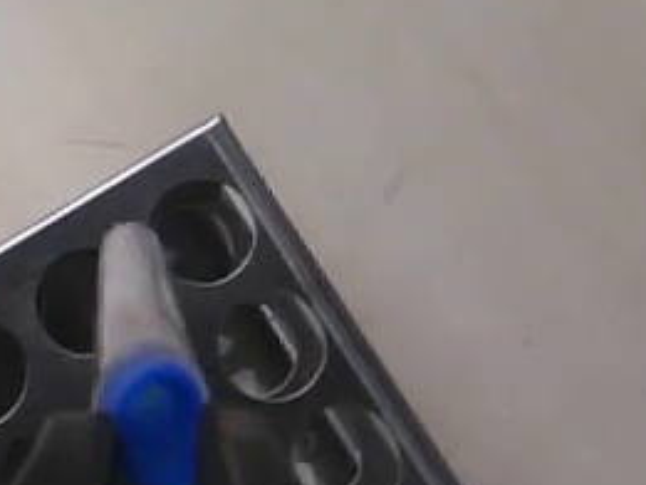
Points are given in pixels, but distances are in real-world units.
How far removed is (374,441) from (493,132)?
12.6 centimetres

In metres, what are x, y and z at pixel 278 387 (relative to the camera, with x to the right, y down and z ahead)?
(-0.009, 0.029, 0.243)

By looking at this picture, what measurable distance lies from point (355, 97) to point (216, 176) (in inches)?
4.07

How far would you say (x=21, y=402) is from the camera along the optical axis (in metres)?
0.228

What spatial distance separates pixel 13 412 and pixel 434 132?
15.5cm

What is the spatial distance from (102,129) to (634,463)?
16.3cm

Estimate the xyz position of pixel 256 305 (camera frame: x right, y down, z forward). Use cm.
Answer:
(-1.3, 1.3, 24.4)

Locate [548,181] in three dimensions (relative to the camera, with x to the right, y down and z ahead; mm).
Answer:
(60, -17, 340)

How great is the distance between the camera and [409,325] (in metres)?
0.329

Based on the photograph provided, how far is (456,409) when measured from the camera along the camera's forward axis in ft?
1.074

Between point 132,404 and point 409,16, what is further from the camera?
point 409,16

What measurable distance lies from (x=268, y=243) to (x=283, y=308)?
0.014 meters

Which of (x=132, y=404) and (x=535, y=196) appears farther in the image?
(x=535, y=196)

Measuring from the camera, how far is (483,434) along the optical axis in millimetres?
327

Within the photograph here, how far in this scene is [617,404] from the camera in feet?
1.095

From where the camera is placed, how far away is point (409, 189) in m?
0.335

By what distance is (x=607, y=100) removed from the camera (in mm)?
346

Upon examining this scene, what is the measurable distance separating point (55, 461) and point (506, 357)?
24.0cm

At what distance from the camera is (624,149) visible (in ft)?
1.130

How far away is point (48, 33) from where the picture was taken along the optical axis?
1.068 ft
